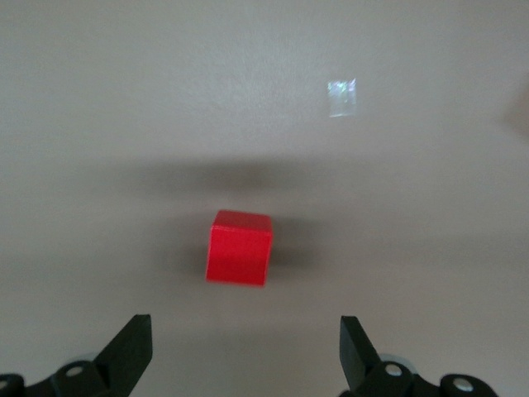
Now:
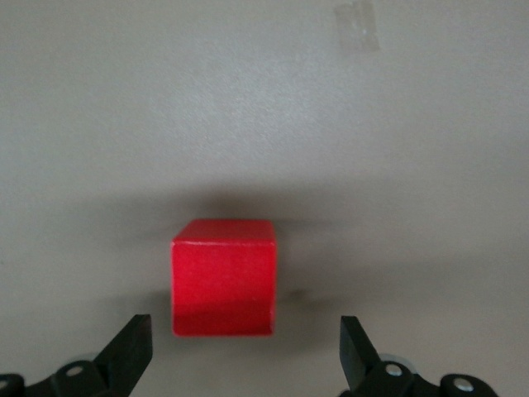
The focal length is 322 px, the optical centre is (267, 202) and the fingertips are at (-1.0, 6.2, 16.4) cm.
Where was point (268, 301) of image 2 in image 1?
[264, 267]
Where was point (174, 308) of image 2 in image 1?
[208, 265]
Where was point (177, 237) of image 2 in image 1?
[213, 223]
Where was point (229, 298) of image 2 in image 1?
[241, 262]
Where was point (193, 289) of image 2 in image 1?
[221, 256]
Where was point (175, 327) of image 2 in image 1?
[207, 276]
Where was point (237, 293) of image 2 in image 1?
[247, 260]
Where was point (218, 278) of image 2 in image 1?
[236, 251]
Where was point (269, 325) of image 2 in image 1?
[263, 281]
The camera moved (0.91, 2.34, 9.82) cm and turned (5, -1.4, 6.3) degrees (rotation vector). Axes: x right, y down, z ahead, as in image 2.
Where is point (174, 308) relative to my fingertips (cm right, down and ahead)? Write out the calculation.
In image 1: (208, 265)
Lens distortion: small
Without the rotation = (208, 265) rotated by (-5, 1.4, -6.3) degrees = (224, 300)
Shift in x = 224 - 174 = 50 px
Pixels from centre = 224 - 267 = -43 px
Depth = (focal length · move right - pixels from centre · move ahead) / shift = (322 · 0.91 - (-43) · 9.82) / 50 = (293.02 - (-422.26)) / 50 = 715.28 / 50 = 14.3 cm
Right of the camera = (x - centre x) · depth / focal length = (174 - 267) · 14.3 / 322 = -4.1 cm
Down from the camera = (y - centre y) · depth / focal length = (308 - 202) · 14.3 / 322 = 4.7 cm
From the fingertips = (right, down, depth) - fingertips = (-4.1, 4.7, 14.3) - (-1.0, 6.2, 16.4) = (-3.1, -1.5, -2.1) cm
Is that point where the fingertips would close? maybe
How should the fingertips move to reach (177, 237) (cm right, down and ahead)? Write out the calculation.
In image 1: (213, 223)
Lens distortion: small
Without the rotation = (213, 223) rotated by (-5, 1.4, -6.3) degrees = (225, 257)
Shift in x = 225 - 177 = 48 px
Pixels from centre = 225 - 267 = -42 px
Depth = (focal length · move right - pixels from centre · move ahead) / shift = (322 · 0.91 - (-42) · 9.82) / 48 = (293.02 - (-412.44)) / 48 = 705.46 / 48 = 14.7 cm
Right of the camera = (x - centre x) · depth / focal length = (177 - 267) · 14.7 / 322 = -4.1 cm
Down from the camera = (y - centre y) · depth / focal length = (237 - 202) · 14.7 / 322 = 1.6 cm
From the fingertips = (right, down, depth) - fingertips = (-4.1, 1.6, 14.7) - (-1.0, 6.2, 16.4) = (-3.1, -4.6, -1.7) cm
Is that point where the fingertips would close? no
